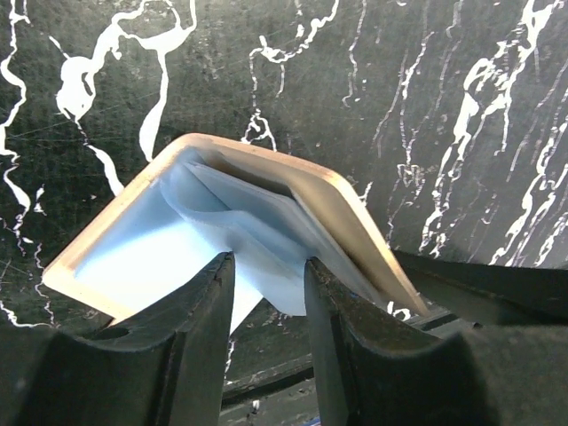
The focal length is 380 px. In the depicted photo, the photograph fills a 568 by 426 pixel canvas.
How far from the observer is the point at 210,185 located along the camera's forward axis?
14.9cm

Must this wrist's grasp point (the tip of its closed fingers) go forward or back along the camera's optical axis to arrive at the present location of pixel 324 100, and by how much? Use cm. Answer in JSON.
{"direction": "forward", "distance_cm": 3.3}

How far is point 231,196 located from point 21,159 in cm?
7.2

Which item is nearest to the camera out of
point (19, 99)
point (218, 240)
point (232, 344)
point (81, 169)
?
point (19, 99)

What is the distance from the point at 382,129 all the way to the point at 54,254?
0.555 feet

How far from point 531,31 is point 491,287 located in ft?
0.609

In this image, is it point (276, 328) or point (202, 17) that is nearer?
point (202, 17)

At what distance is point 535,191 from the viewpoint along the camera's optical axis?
35.7 centimetres

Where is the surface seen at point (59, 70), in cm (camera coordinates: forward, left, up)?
(12.1, 7.2, 4.6)

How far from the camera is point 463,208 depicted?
300 millimetres

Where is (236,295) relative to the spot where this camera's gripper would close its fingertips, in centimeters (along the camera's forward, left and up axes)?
(5.6, 1.9, -2.5)

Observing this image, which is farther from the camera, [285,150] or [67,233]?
[285,150]

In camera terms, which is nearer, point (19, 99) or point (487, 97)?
point (19, 99)

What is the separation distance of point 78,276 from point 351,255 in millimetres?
110

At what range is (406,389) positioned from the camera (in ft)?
0.151

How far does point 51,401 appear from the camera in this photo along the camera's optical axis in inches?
1.33

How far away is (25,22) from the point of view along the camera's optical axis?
111 millimetres

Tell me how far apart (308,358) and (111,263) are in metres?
0.182

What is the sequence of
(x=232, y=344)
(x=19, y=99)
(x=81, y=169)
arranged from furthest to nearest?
1. (x=232, y=344)
2. (x=81, y=169)
3. (x=19, y=99)

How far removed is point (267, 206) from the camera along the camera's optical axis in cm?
13.4

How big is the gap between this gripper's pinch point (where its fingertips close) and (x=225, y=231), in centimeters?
2.2

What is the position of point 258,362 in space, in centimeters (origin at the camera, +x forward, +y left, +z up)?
(25.7, 1.7, -10.1)

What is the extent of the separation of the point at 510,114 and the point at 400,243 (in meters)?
0.119

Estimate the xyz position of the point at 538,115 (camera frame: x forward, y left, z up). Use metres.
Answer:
(0.294, -0.193, 0.074)

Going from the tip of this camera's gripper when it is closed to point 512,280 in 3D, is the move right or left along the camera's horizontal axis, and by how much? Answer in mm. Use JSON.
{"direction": "right", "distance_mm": 91}

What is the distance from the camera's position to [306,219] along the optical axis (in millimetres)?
130

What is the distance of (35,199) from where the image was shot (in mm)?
135
